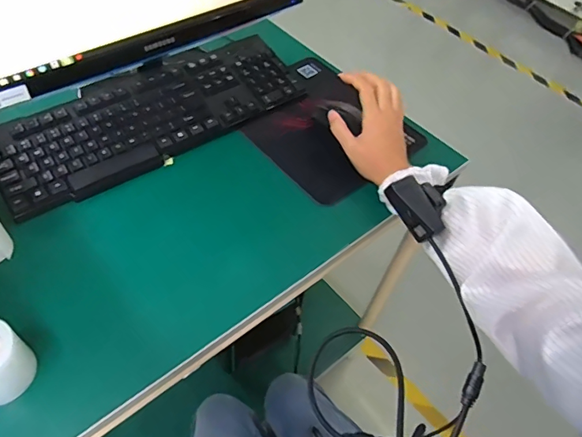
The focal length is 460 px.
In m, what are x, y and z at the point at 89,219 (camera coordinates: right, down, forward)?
(-0.251, 0.001, 0.550)

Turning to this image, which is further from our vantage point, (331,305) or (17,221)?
(331,305)

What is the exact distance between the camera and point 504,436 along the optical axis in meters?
1.032

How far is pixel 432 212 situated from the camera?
0.495 metres

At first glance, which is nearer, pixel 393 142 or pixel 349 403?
pixel 393 142

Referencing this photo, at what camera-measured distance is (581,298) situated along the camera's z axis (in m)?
0.374

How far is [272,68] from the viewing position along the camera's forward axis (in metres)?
0.690

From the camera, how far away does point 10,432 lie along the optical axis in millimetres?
430

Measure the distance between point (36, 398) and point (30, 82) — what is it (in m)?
0.363

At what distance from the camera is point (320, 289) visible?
109.4 centimetres

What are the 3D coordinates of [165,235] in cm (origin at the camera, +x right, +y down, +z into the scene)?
(-16.5, 2.2, 58.6)

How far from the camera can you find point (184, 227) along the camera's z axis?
0.597m

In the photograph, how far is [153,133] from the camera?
60.1cm

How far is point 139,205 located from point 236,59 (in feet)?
0.896

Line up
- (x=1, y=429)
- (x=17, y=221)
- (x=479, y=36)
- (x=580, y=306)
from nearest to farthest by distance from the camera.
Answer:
(x=580, y=306)
(x=1, y=429)
(x=17, y=221)
(x=479, y=36)

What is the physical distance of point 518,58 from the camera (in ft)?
7.058

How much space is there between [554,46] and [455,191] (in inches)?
75.48

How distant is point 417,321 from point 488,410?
0.924 feet

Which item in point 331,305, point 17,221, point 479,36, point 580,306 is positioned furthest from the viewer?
point 479,36

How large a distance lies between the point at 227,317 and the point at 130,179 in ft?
0.721

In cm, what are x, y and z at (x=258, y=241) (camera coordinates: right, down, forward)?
(-4.5, 3.0, 61.2)

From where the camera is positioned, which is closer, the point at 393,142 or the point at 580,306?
the point at 580,306

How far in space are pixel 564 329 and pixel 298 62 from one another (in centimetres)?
56.5
